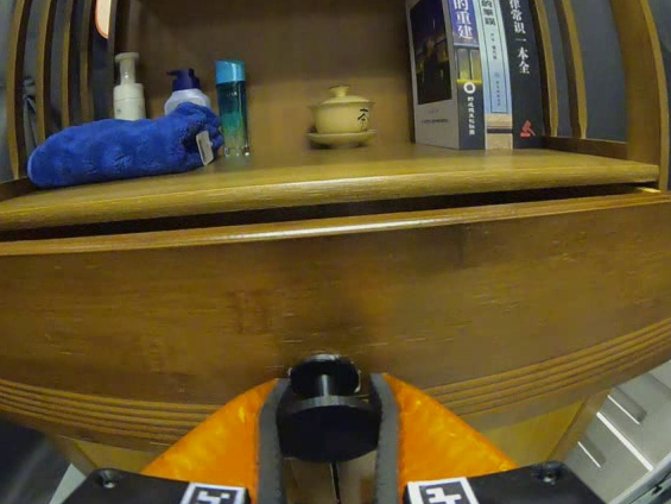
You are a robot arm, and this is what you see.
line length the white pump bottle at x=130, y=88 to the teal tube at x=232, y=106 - 16.9 centimeters
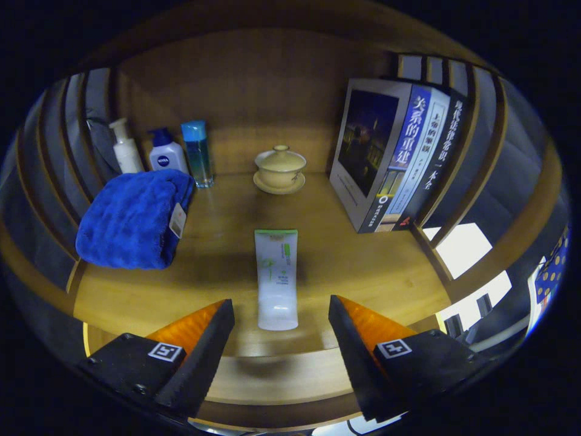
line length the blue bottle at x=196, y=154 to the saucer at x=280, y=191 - 17.3 centimeters
